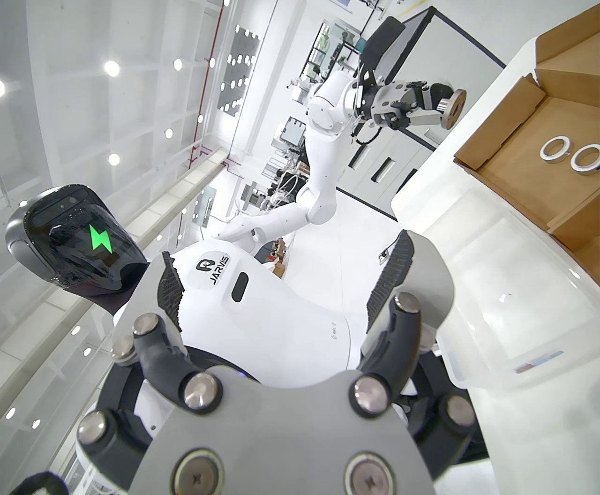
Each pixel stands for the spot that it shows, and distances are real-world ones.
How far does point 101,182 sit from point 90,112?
115.7 centimetres

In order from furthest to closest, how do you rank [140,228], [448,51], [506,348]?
[140,228] > [448,51] > [506,348]

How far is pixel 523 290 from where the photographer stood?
0.334 m

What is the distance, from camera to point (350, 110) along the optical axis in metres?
0.437

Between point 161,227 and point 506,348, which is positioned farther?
point 161,227

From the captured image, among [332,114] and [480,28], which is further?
[480,28]

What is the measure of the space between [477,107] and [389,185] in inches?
17.87

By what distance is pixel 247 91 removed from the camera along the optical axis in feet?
17.052

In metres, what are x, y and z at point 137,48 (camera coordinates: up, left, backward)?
(3.166, 2.469, -3.463)

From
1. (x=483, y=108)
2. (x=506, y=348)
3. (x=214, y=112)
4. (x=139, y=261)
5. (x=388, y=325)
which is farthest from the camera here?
(x=214, y=112)

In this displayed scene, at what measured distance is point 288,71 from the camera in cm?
469.1

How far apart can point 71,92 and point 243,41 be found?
3.595 metres

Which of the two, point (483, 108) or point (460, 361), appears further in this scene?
point (483, 108)

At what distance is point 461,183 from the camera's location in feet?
1.855

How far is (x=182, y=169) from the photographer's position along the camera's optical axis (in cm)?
580.8

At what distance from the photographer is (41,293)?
10.997ft

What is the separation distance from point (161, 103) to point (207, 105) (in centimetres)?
145.8

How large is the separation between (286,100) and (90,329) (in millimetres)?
6001

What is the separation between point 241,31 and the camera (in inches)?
182.48

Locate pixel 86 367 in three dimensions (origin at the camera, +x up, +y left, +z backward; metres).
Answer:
(-2.384, 3.777, -4.033)

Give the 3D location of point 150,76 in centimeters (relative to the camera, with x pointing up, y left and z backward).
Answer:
(298.4, 250.2, -392.7)

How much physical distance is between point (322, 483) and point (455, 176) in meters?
0.752

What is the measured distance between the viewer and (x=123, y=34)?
10.420 ft
